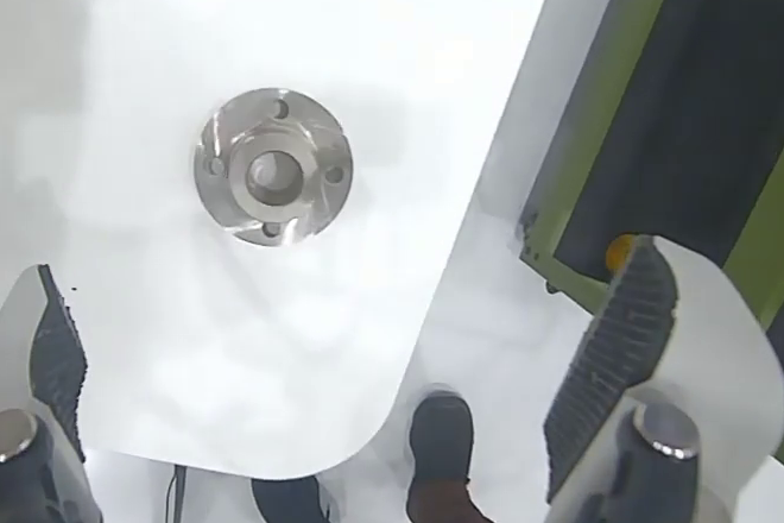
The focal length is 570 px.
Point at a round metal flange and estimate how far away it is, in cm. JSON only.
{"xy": [271, 157], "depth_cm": 19.8}
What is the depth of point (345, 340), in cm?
23.7
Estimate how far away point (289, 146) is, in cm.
19.8
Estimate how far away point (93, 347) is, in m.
0.228
